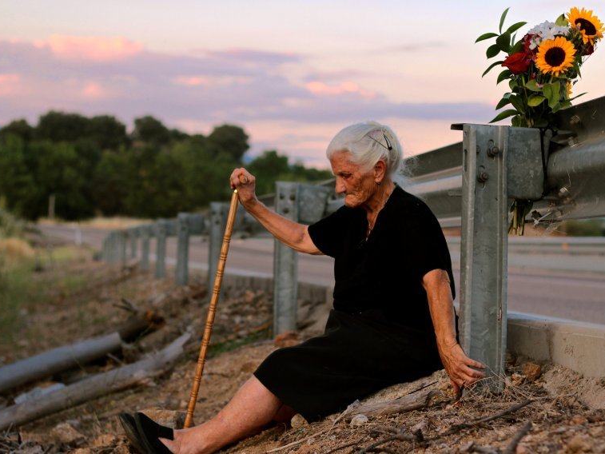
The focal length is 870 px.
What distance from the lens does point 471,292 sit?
377 centimetres

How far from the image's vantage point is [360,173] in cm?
413

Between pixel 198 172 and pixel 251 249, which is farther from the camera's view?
pixel 198 172

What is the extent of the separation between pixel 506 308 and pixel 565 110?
915 millimetres

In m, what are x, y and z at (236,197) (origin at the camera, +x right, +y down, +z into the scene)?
(-0.38, -0.17, 5.01)

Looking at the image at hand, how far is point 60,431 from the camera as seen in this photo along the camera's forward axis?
17.0ft

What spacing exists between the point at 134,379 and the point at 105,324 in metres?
4.55

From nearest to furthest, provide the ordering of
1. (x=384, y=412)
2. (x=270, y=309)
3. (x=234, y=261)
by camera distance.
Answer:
(x=384, y=412), (x=270, y=309), (x=234, y=261)

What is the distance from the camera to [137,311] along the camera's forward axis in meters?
9.69

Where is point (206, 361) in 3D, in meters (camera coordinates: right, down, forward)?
(-0.75, 1.05, 6.78)

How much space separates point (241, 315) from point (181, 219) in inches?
128

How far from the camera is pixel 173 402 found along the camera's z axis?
581 centimetres

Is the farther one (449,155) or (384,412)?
(449,155)

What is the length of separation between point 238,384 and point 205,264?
1510cm

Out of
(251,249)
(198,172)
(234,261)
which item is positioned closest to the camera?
(234,261)

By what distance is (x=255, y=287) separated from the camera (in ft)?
29.0

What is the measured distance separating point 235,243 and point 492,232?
1096 inches

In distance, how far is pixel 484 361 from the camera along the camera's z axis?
150 inches

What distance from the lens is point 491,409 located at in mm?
3483

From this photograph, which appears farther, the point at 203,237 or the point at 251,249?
the point at 251,249

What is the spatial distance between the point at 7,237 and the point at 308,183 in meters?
20.4

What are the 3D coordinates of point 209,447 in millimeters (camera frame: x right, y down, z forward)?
(-450, 1069, 4236)

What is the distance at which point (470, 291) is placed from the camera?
3772 mm
